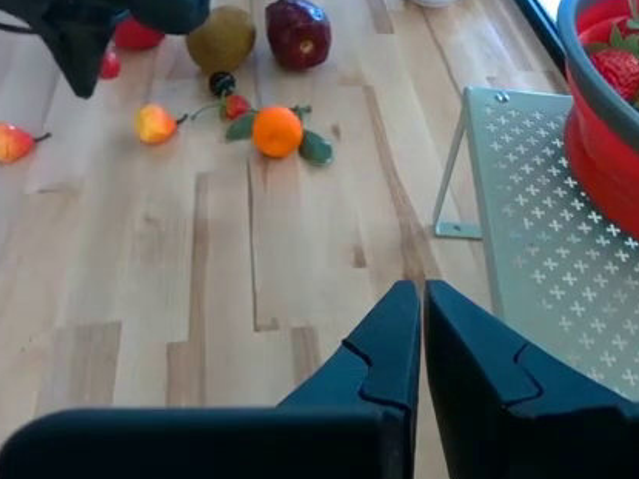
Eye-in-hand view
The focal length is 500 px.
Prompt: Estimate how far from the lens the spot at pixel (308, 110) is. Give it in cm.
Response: 49 cm.

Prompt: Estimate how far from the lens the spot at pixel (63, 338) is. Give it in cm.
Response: 35 cm.

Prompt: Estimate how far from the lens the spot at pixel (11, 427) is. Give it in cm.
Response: 32 cm.

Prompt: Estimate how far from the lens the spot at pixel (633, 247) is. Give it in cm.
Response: 23 cm.

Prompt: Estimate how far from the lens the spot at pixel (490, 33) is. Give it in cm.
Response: 59 cm.

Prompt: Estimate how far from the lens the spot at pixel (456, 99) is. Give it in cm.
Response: 51 cm.

